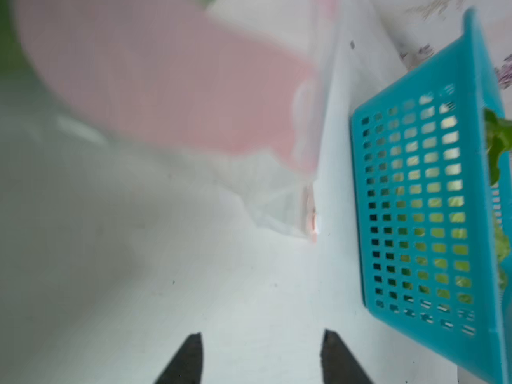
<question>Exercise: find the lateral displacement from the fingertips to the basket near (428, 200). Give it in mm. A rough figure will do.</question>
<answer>right by 125 millimeters</answer>
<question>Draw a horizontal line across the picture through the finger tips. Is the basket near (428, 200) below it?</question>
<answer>no</answer>
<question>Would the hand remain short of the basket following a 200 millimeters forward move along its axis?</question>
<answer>no</answer>
